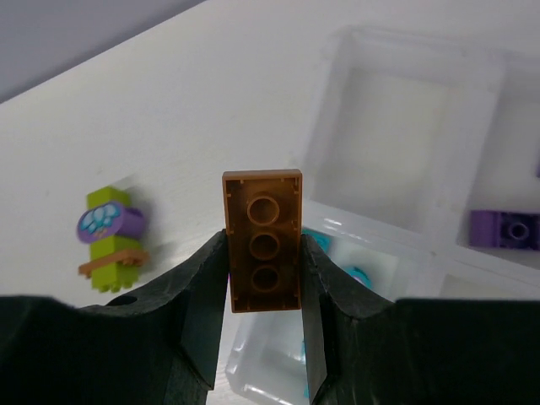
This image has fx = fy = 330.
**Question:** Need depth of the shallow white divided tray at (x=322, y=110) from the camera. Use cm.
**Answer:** 26.1 cm

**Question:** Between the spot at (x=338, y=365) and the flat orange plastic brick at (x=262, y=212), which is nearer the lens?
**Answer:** The spot at (x=338, y=365)

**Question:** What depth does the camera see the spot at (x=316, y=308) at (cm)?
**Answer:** 8.0 cm

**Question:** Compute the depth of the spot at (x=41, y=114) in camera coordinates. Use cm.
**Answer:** 42.5 cm

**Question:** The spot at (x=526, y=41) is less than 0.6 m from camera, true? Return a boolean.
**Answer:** True

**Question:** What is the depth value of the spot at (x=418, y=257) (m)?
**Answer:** 0.228 m

